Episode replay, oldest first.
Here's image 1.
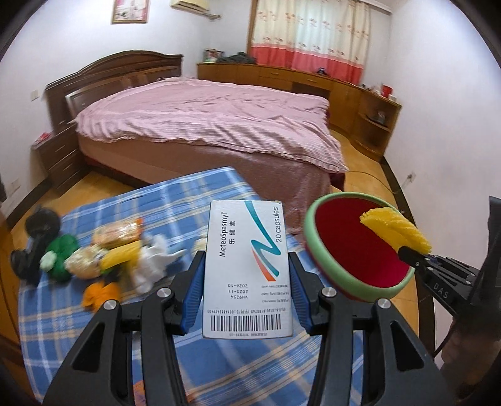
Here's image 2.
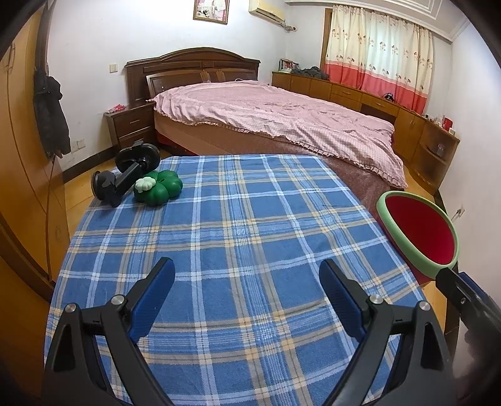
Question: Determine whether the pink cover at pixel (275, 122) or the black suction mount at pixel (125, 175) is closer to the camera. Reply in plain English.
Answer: The closer one is the black suction mount.

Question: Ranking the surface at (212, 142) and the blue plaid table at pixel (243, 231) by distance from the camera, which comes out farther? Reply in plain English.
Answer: Probably the surface at (212, 142).

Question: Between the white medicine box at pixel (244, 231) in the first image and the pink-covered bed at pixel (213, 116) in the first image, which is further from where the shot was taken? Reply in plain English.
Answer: The pink-covered bed, by depth.

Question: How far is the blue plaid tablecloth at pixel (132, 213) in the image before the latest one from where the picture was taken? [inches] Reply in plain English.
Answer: Maybe 12.7 in.

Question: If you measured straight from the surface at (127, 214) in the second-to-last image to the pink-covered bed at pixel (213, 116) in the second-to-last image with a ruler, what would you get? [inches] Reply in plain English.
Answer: Around 30.1 in, point to point.

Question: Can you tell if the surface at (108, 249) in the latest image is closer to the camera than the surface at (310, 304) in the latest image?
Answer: No

